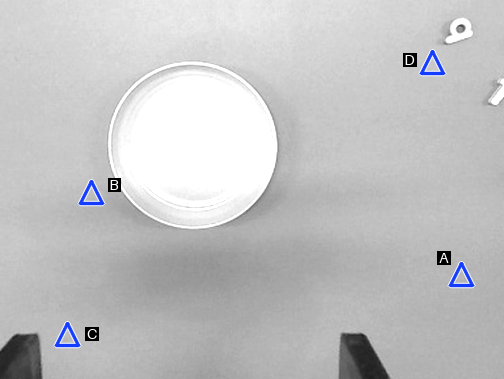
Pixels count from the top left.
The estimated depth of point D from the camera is 60.7 cm.
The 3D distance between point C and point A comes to 51.4 cm.
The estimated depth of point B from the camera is 62.0 cm.
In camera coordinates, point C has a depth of 66.2 cm.
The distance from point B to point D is 44.3 cm.
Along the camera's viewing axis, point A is 67.0 cm out.
